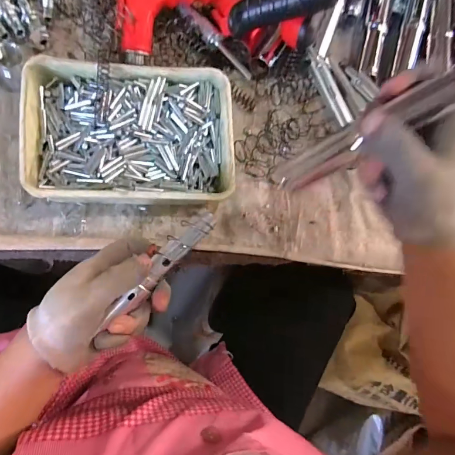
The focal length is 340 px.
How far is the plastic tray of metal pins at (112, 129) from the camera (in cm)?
33.1
